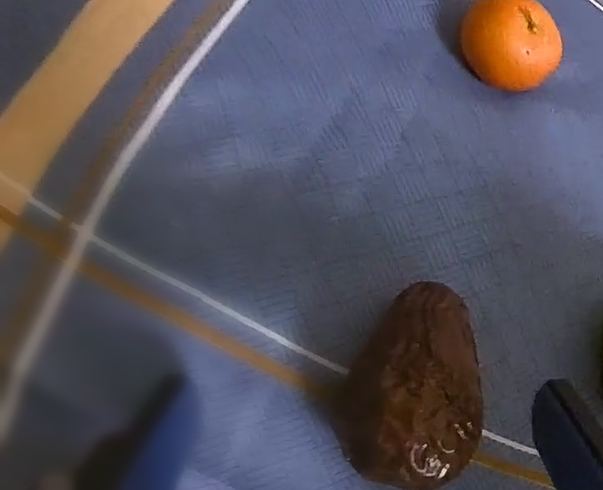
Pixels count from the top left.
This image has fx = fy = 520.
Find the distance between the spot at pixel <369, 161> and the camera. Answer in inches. ~6.2 inches.
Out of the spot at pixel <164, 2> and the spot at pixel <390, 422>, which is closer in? The spot at pixel <390, 422>.
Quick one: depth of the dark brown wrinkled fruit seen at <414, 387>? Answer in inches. ~4.4 inches.
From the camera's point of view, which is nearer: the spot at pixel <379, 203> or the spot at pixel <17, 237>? The spot at pixel <17, 237>.
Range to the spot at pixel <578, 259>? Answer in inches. ~6.5 inches.
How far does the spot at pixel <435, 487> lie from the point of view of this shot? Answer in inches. ~4.3 inches.
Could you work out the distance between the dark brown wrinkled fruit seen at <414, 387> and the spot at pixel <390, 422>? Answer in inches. ~0.4 inches.
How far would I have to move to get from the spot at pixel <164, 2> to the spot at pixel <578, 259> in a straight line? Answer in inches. ~6.7 inches.
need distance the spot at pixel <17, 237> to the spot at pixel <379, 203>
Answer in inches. ~4.2 inches.
